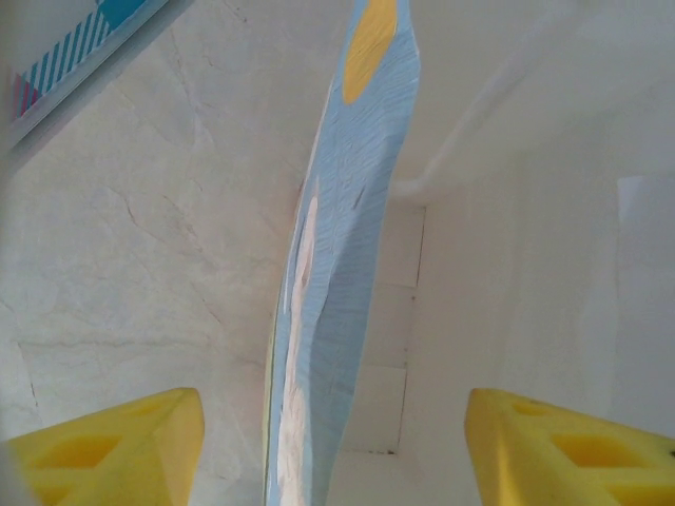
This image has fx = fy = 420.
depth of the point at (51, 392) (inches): 12.1
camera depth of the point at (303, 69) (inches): 14.1
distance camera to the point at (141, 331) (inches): 12.6
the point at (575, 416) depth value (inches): 2.9
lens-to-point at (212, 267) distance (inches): 13.1
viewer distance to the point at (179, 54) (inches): 13.5
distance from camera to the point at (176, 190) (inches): 13.1
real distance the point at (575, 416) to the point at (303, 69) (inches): 13.7
